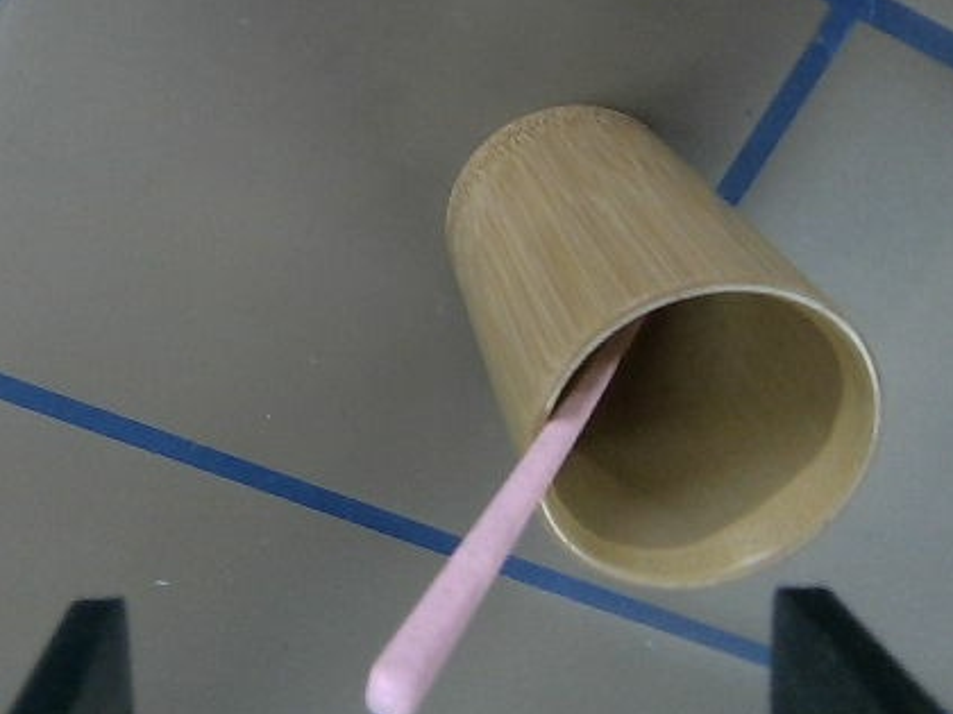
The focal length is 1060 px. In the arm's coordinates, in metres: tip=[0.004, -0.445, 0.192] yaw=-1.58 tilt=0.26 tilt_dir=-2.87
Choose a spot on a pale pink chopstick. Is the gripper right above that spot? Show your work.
Pale pink chopstick: pixel (409, 665)
Spot straight below the gripper: (443, 613)
Offset right in the image ~ -0.007 m
Offset up in the image ~ 0.001 m
Image right, in the arm's axes = (cos(yaw), sin(yaw)) = (cos(-1.58), sin(-1.58)) = (-0.009, -1.000)
Image up, in the arm's axes = (-sin(yaw), cos(yaw)) = (1.000, -0.009)
Move = offset right * image right + offset up * image up = -0.007 * (-0.009, -1.000) + 0.001 * (1.000, -0.009) = (0.001, 0.007) m
Target = tip + move = (0.004, -0.445) + (0.001, 0.007) = (0.005, -0.438) m
Length of the move = sqrt(0.001**2 + 0.007**2) = 0.007 m
Lined up (within 0.02 m)? 0.007 < 0.02, so yes
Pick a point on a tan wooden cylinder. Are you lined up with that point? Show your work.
Tan wooden cylinder: pixel (727, 447)
Spot straight below the gripper: (443, 613)
Offset right in the image ~ 0.089 m
Offset up in the image ~ -0.040 m (as if seen from straight overhead; perspective puts the point's pixel above the landing spot)
Image right, in the arm's axes = (cos(yaw), sin(yaw)) = (cos(-1.58), sin(-1.58)) = (-0.009, -1.000)
Image up, in the arm's axes = (-sin(yaw), cos(yaw)) = (1.000, -0.009)
Move = offset right * image right + offset up * image up = 0.089 * (-0.009, -1.000) + (-0.040) * (1.000, -0.009) = (-0.041, -0.089) m
Target = tip + move = (0.004, -0.445) + (-0.041, -0.089) = (-0.037, -0.534) m
Length of the move = sqrt((-0.041)**2 + (-0.089)**2) = 0.098 m
Lined up (within 0.02 m)? 0.098 >= 0.02, so no
